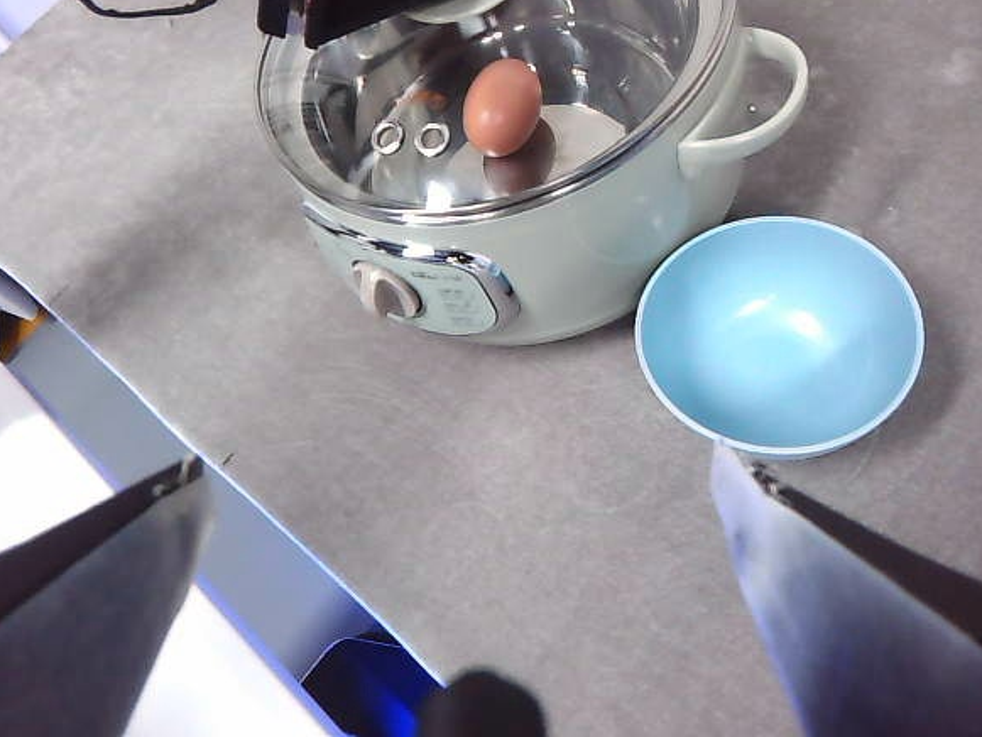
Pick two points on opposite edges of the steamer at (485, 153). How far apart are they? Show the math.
True size: about 22.1 cm
Endpoints: (325, 250), (736, 2)
Apparent size = sqrt((736 - 325)^2 + (250 - 2)^2) = 480 px
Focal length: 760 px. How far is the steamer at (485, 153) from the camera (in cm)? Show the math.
Depth = focal length * true size / apparent size = 760 * 22.1 / 480 = 35.0 cm
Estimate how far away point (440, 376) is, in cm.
44.1
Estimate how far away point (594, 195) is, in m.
0.320
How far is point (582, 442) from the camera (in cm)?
39.8
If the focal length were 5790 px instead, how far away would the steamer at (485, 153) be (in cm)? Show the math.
Depth = focal length * true size / apparent size = 5790 * 22.1 / 480 = 266.6 cm
